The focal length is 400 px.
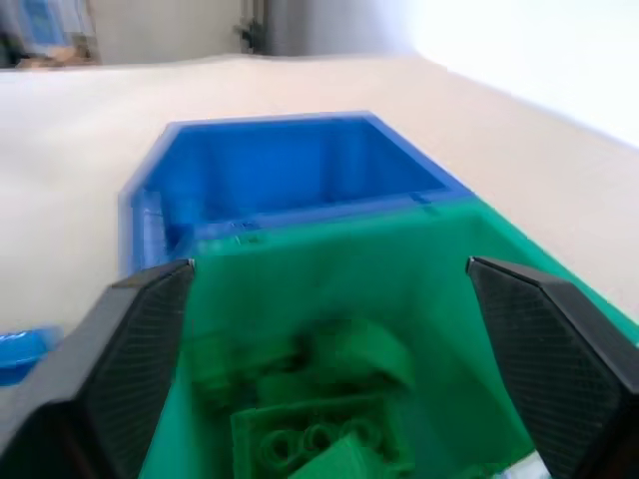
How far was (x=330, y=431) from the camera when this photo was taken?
0.161 m

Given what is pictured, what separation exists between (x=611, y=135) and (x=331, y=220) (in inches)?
21.76

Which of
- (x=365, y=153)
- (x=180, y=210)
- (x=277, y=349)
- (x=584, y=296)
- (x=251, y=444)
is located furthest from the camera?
(x=365, y=153)

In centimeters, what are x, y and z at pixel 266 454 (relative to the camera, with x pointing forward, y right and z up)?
(15.3, -1.8, -8.5)

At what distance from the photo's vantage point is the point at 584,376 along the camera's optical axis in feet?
0.201

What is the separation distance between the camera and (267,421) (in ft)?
0.542

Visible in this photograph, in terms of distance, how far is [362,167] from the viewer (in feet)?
1.005

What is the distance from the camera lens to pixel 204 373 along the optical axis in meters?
0.167

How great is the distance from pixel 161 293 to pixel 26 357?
0.510ft

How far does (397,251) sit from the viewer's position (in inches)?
7.63

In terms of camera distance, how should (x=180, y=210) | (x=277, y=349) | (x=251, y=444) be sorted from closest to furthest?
1. (x=251, y=444)
2. (x=277, y=349)
3. (x=180, y=210)

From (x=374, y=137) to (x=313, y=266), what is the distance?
0.148 metres

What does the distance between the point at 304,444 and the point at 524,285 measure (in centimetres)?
11.7

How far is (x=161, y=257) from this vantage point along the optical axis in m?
0.182

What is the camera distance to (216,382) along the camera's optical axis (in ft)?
0.554

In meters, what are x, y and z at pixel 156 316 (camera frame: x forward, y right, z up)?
(0.076, -0.030, -0.015)

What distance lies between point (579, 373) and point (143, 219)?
0.659 ft

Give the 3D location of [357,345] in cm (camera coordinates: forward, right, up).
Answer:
(19.2, 2.2, -5.3)

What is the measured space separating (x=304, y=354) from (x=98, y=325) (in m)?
0.143

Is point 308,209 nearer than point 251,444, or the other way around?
point 251,444

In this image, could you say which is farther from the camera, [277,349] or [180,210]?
[180,210]

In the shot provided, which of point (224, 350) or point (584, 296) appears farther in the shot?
point (224, 350)

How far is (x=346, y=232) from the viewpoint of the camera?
0.176 meters
